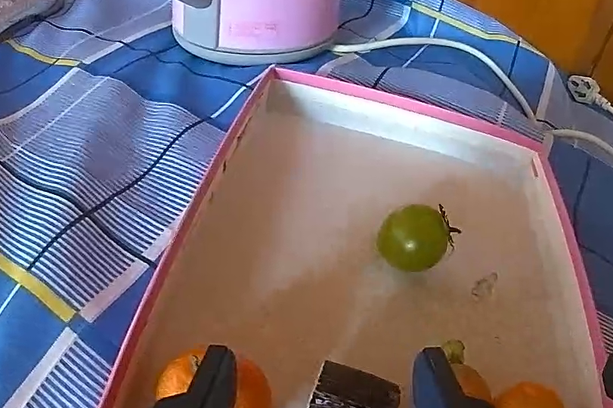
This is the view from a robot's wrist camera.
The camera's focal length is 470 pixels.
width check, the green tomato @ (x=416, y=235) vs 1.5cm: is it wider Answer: Yes
